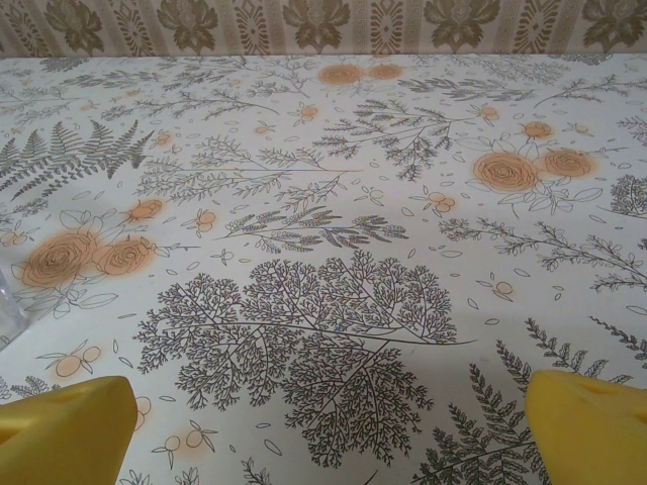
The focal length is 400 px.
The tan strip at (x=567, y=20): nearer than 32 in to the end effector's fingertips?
Yes.
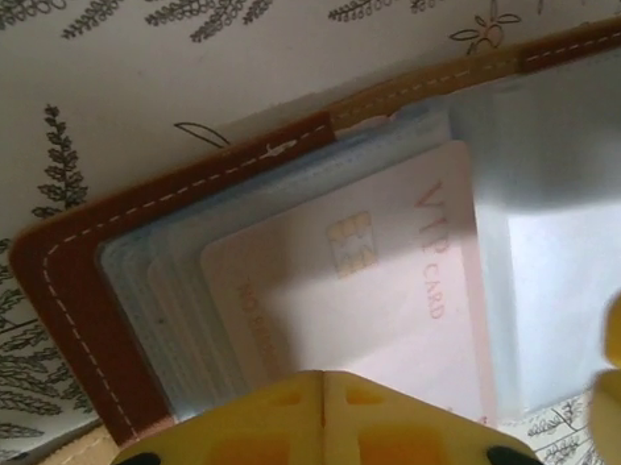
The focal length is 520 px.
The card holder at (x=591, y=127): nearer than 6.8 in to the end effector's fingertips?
Yes.
